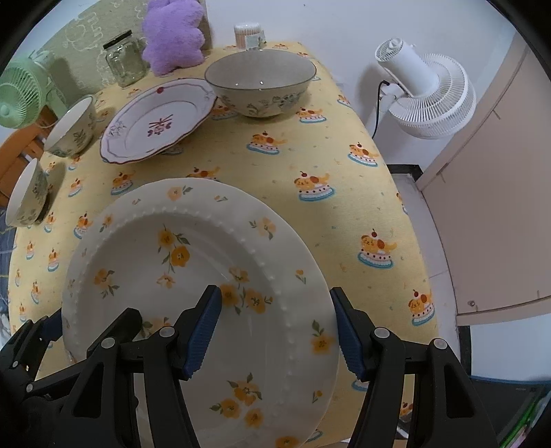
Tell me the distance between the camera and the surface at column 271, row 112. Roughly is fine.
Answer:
The depth is 21 centimeters.
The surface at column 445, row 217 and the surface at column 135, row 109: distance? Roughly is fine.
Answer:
Roughly 133 centimeters in a straight line.
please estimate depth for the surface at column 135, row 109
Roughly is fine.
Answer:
Estimated at 23 centimeters.
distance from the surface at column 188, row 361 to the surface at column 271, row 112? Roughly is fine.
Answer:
Somewhere around 23 centimeters.
